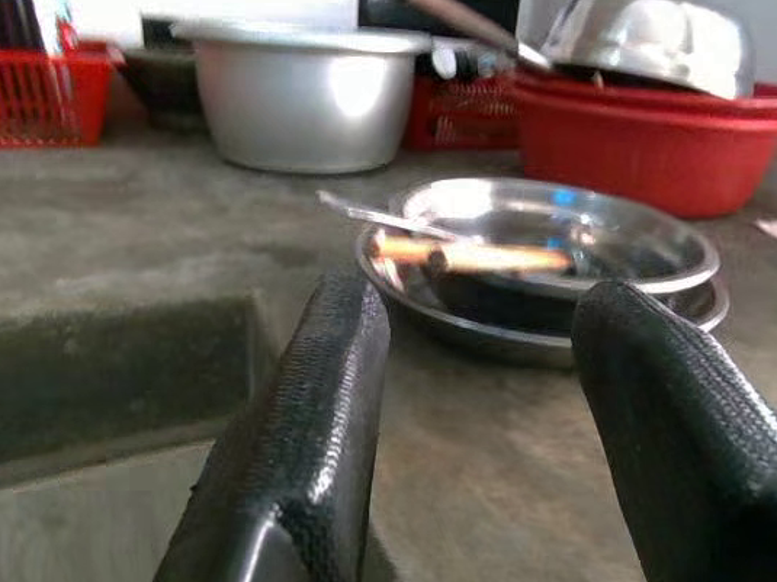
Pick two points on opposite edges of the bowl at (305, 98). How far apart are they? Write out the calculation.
Actual size ≈ 19.2 cm
Endpoints: (200, 92), (408, 105)
Size in the image = √((408 - 200)² + (105 - 92)²) = 208 px
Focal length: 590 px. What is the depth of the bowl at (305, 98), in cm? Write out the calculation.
Distance = focal length · actual size / size in the image = 590 · 19.2 / 208 = 54.5 cm
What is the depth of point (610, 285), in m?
0.10
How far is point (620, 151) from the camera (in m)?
0.48
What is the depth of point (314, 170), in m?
0.54
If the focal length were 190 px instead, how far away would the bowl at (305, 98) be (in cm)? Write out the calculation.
Distance = focal length · actual size / size in the image = 190 · 19.2 / 208 = 17.5 cm
